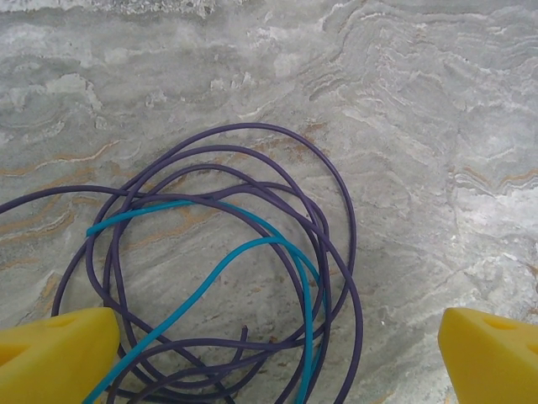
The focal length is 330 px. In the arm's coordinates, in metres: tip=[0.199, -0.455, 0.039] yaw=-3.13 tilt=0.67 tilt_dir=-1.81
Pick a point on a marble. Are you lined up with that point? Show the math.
Marble: at (415, 92)
Going straight down, the gripper lands at: (267, 317)
Error right in the image ≈ 0.061 m
Error up in the image ≈ 0.086 m
Image right, in the arm's axes = (cos(yaw), sin(yaw)) = (cos(-3.13), sin(-3.13)) = (-1.000, -0.012)
Image up, in the arm's axes = (-sin(yaw), cos(yaw)) = (0.012, -1.000)
Move = error right × image right + error up × image up = 0.061 × (-1.000, -0.012) + 0.086 × (0.012, -1.000) = (-0.060, -0.087) m
Target = tip + move = (0.199, -0.455) + (-0.060, -0.087) = (0.139, -0.542) m
Distance to move = √((-0.060)² + (-0.087)²) = 0.106 m
Lined up (within 0.02 m)? 0.106 ≥ 0.02, so no
